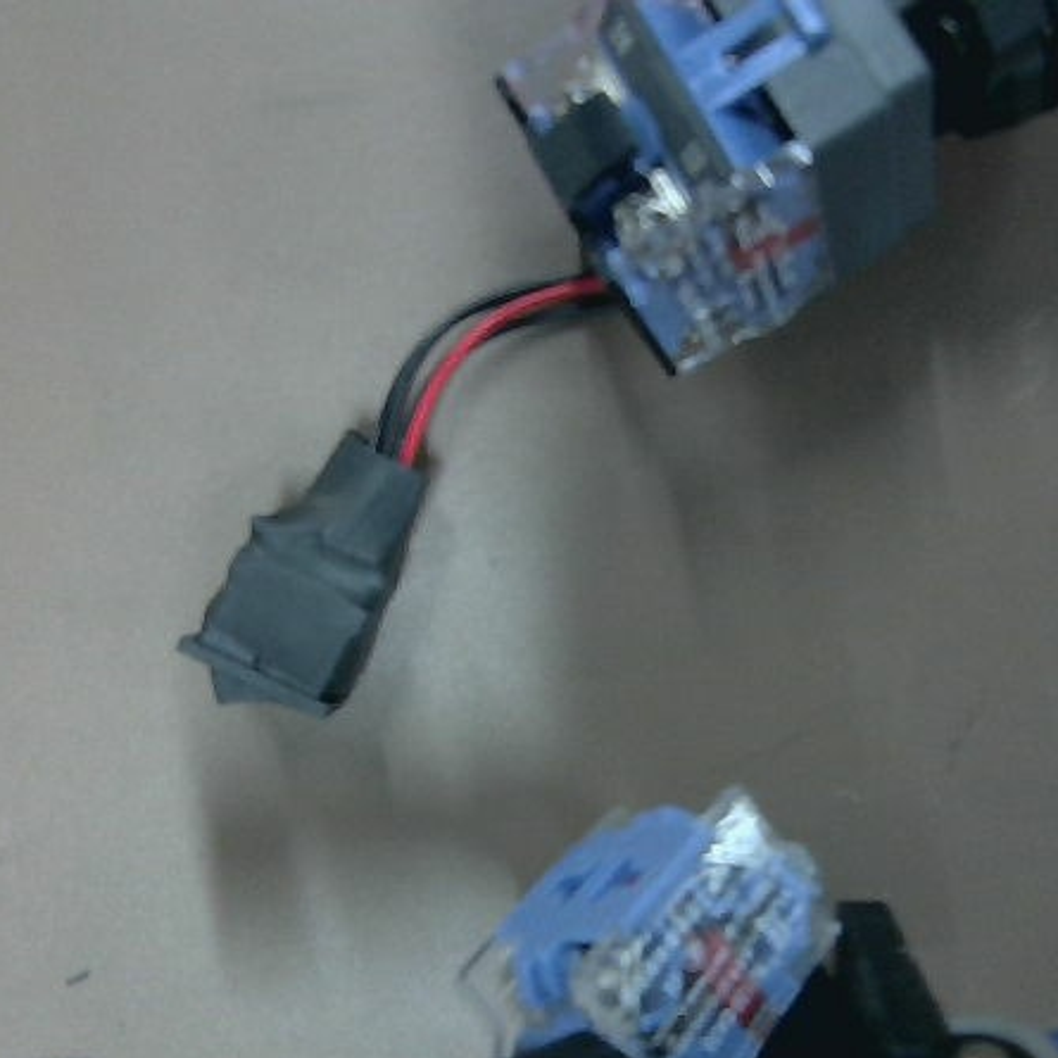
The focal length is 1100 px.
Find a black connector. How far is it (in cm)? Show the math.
Location: (291, 628)
Opposite edges: (246, 700), (388, 458)
Size in pixels = sqrt((388 - 246)^2 + (700 - 458)^2) = 281 px
Real size ≈ 3.7 cm
Depth = focal length * real size / size in pixels = 1100 * 3.7 / 281 = 14.5 cm
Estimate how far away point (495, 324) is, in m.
0.150
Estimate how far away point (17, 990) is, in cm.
16.3
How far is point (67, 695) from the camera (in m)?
0.159
